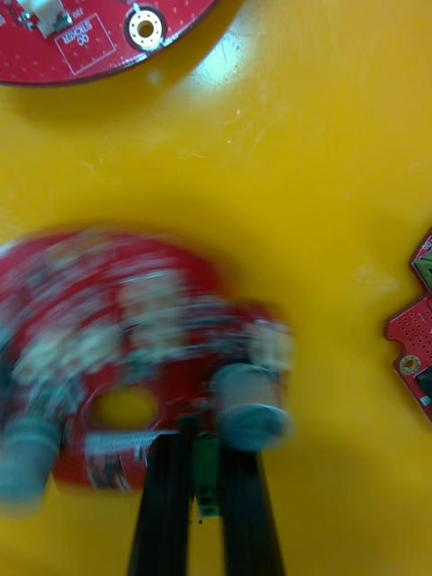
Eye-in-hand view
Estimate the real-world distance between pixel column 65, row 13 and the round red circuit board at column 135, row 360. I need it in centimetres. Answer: About 7.6 centimetres apart.
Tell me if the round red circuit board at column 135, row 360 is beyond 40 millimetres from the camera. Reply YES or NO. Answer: YES
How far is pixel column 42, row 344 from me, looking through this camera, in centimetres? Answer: Its depth is about 9.0 centimetres.
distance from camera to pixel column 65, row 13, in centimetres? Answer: Around 6.3 centimetres.
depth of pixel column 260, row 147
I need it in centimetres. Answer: It's about 8.7 centimetres away.
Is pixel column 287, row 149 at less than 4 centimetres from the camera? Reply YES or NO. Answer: NO
